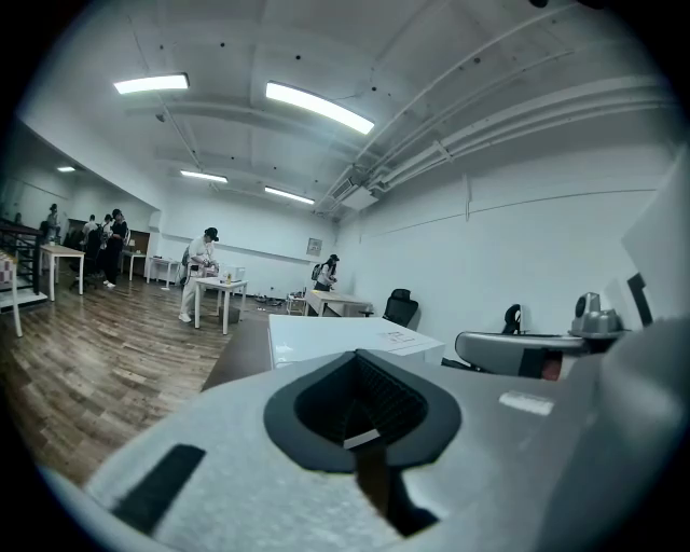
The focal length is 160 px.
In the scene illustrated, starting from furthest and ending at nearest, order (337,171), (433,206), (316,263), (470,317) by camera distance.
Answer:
1. (316,263)
2. (337,171)
3. (433,206)
4. (470,317)

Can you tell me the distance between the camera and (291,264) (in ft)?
16.21

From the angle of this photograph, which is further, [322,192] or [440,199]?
[322,192]

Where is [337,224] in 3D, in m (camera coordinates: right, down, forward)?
(-0.404, -1.671, 5.484)

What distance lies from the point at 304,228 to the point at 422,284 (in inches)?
160.49

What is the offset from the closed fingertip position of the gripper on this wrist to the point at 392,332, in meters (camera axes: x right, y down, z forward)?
(0.122, 0.126, 0.354)

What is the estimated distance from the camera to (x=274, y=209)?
4509 millimetres

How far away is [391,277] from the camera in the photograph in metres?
2.71

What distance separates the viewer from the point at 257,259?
4.46 meters

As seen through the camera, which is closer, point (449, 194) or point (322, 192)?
point (449, 194)

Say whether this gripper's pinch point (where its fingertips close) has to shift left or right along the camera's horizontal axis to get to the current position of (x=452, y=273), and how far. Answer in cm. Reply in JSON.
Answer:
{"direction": "right", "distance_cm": 121.4}

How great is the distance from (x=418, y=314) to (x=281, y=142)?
3.76 metres

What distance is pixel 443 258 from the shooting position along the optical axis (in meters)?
1.90

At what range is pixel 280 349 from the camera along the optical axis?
0.26 meters

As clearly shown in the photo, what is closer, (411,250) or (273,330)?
(273,330)

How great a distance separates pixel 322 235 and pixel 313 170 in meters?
2.26

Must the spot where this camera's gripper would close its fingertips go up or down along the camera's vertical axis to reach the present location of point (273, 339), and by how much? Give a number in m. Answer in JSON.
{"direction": "down", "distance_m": 0.078}

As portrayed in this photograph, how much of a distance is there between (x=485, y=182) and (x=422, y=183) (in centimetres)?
110.6

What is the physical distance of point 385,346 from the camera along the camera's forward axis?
350 millimetres

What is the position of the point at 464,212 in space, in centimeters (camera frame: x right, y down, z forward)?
(140.4, -74.0, 169.4)

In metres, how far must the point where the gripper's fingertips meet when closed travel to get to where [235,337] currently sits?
0.88

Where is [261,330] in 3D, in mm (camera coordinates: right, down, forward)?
(-536, 350, 889)

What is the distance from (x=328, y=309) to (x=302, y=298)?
96.6 centimetres

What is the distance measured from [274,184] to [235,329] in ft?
11.76

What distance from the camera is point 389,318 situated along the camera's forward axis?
2233 mm

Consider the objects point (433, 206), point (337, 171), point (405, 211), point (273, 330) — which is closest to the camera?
point (273, 330)

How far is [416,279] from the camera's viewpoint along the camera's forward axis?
224.1 cm
